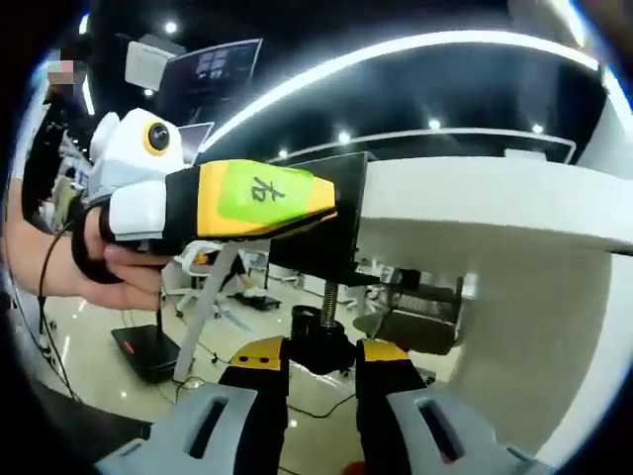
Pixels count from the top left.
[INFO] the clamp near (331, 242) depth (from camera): 8.3 cm
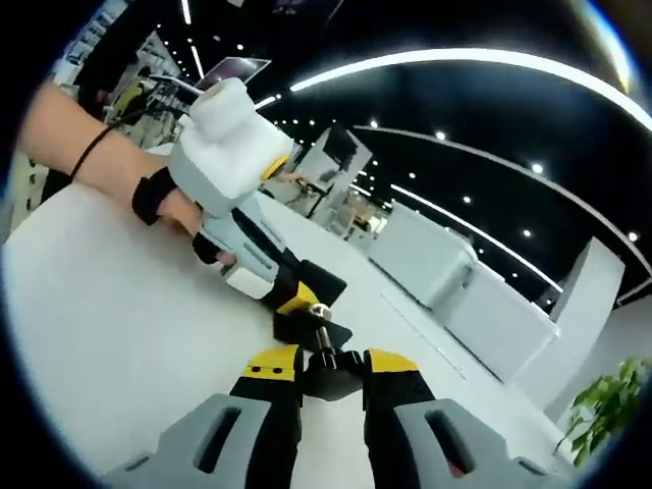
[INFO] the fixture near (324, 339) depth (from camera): 12.9 cm
